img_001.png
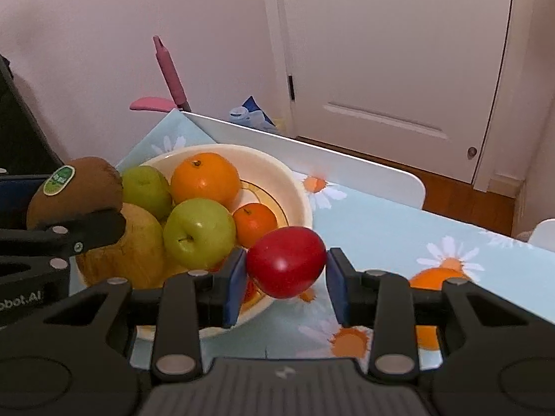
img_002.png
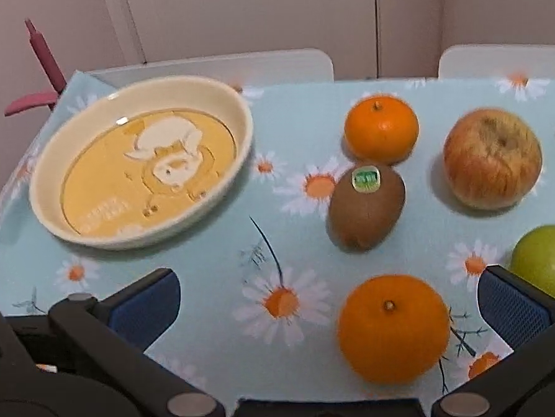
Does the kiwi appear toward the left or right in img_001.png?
left
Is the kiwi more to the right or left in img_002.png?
right
